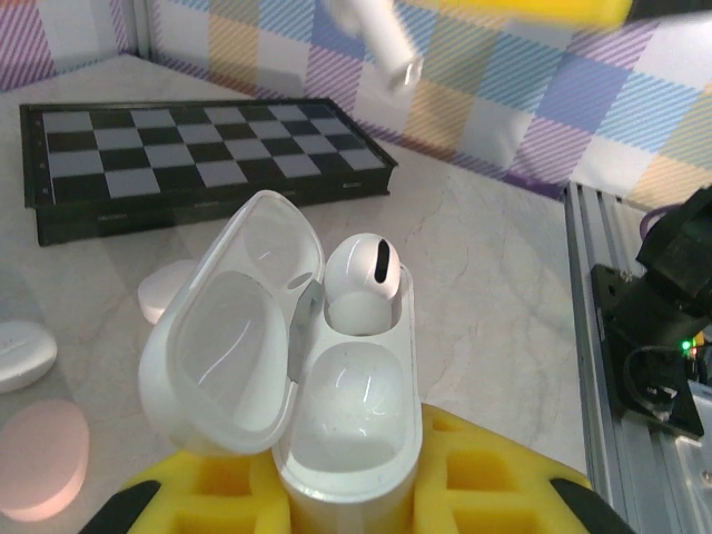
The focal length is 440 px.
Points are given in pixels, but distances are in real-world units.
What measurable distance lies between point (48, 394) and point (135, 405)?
0.053 metres

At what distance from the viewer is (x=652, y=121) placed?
58.3 cm

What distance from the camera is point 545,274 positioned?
47.1 centimetres

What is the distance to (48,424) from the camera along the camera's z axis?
0.237 metres

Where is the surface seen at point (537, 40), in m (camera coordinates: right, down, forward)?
(0.248, -0.300, 0.570)

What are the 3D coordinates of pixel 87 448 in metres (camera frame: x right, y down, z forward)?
(-0.147, 0.101, 0.242)

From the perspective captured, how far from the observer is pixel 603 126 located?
0.604m

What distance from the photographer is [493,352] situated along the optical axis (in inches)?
14.67

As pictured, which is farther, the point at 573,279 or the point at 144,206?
the point at 573,279

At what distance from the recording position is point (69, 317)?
0.317m

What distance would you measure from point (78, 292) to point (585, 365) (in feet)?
1.400

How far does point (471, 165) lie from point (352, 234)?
1.089 feet

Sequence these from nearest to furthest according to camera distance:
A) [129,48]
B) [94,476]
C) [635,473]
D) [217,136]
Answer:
[94,476]
[635,473]
[217,136]
[129,48]

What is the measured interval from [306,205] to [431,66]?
0.321 m

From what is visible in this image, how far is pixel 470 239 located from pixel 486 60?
286 millimetres

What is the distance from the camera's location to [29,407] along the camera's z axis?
242 mm

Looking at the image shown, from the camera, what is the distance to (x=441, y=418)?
0.257 feet

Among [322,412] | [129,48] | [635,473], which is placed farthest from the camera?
[129,48]

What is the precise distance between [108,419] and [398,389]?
0.266 m

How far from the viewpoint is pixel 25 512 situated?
210 mm

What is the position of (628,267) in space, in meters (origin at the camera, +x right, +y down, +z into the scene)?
(0.328, -0.001, 0.511)

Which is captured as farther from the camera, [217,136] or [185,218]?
[217,136]

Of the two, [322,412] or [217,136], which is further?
[217,136]
